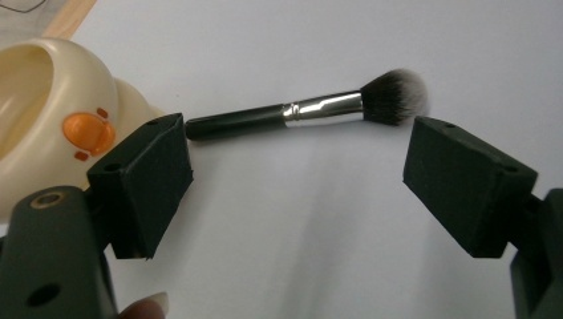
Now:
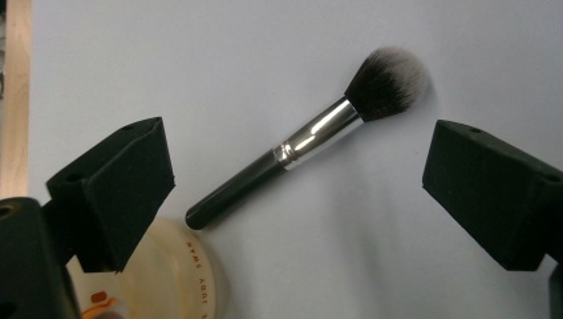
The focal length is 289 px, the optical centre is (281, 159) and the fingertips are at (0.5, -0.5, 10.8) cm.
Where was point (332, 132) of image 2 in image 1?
[336, 113]
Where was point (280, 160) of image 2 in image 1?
[285, 114]
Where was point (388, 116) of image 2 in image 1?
[383, 123]
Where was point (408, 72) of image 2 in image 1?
[414, 91]
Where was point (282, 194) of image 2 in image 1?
[271, 144]
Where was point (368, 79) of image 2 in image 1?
[383, 83]
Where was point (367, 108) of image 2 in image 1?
[371, 104]
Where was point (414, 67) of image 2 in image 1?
[420, 90]
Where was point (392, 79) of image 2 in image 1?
[400, 90]
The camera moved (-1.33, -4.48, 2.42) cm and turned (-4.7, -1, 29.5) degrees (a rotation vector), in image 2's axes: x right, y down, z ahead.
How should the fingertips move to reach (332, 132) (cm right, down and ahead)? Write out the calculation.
Same point in image 1: (336, 113)
Lens distortion: small
With the camera's turn undone = (336, 113) rotated by (4.7, 1, -29.5) degrees = (306, 66)
Shift in y = 66 − 132 = -66 px
Pixels from centre = 66 − 159 = -93 px
Depth = (focal length × move down − pixels from centre × move ahead) / shift = (289 × (-4.48) − (-93) × 2.42) / (-66) = (-1294.72 − (-225.06)) / (-66) = -1069.66 / (-66) = 16.2 cm
Right of the camera = (x − centre x) × depth / focal length = (332 − 281) × 16.2 / 289 = 2.9 cm
Down from the camera = (y − centre y) × depth / focal length = (132 − 159) × 16.2 / 289 = -1.5 cm
Offset = (right, down, depth) − fingertips = (2.9, -1.5, 16.2) − (0.5, -0.5, 10.8) = (2.4, -1.0, 5.4) cm
Between the fingers? no
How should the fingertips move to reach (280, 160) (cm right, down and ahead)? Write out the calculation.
Same point in image 1: (285, 114)
Lens distortion: small
With the camera's turn undone = (285, 114) rotated by (4.7, 1, -29.5) degrees = (261, 93)
Shift in y = 93 − 160 = -67 px
Pixels from centre = 93 − 159 = -66 px
Depth = (focal length × move down − pixels from centre × move ahead) / shift = (289 × (-4.48) − (-66) × 2.42) / (-67) = (-1294.72 − (-159.72)) / (-67) = -1135 / (-67) = 16.9 cm
Right of the camera = (x − centre x) × depth / focal length = (280 − 281) × 16.9 / 289 = -0.1 cm
Down from the camera = (y − centre y) × depth / focal length = (160 − 159) × 16.9 / 289 = 0.1 cm
Offset = (right, down, depth) − fingertips = (-0.1, 0.1, 16.9) − (0.5, -0.5, 10.8) = (-0.6, 0.6, 6.1) cm
Between the fingers? no
